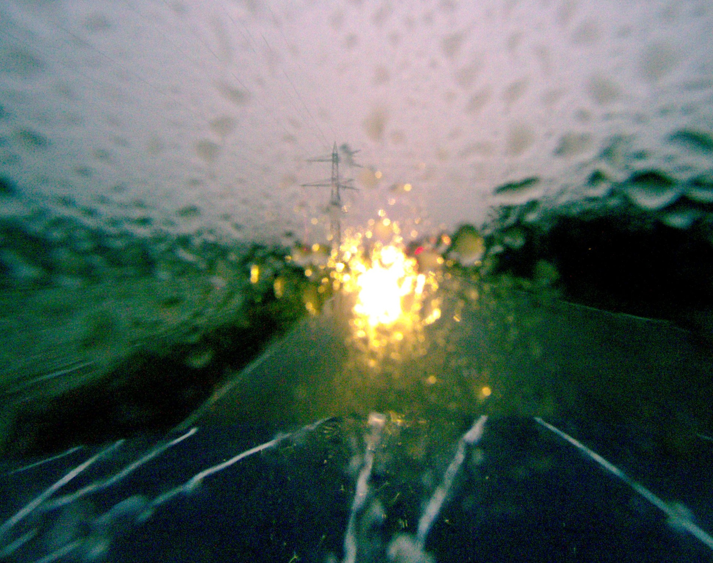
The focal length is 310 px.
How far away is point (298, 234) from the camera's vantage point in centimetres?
1768

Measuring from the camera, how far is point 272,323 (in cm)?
806

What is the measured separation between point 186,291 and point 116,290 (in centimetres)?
1206

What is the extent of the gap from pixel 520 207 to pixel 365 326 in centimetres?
2334

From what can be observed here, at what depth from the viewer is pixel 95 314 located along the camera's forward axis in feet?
91.2

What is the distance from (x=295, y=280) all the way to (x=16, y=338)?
16977mm

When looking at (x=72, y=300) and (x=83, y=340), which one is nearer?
(x=83, y=340)

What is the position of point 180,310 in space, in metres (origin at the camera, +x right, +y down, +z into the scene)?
(-15.09, 2.45, 28.47)

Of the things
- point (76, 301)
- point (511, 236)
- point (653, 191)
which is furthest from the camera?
point (76, 301)

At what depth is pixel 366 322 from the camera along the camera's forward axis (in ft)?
27.0

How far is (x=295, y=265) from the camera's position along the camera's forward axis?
726 inches

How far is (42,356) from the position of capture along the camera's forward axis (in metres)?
16.3

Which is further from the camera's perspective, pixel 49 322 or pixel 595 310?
pixel 49 322

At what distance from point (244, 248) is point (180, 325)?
33.5 ft

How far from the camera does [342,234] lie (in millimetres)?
76101

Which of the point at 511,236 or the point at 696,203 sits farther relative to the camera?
the point at 511,236

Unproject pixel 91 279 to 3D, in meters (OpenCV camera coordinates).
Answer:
(-54.72, -0.74, 69.43)

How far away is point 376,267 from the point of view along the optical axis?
20.9m

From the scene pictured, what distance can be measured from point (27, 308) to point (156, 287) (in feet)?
66.9

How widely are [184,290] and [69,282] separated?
114 ft

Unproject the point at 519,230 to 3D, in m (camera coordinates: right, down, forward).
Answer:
(12.74, -3.94, 22.87)

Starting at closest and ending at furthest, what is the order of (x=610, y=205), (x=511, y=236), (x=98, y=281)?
(x=610, y=205) → (x=511, y=236) → (x=98, y=281)

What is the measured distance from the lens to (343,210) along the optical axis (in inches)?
2864
